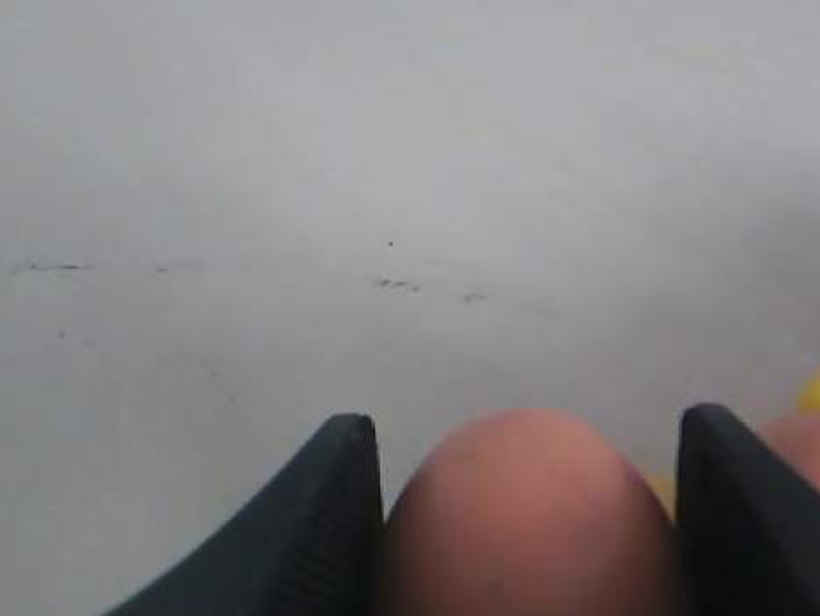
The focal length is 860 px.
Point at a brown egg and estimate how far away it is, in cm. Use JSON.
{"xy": [531, 569], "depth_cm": 9.8}
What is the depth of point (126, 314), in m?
0.269
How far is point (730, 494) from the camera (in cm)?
9.5
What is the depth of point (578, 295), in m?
0.250
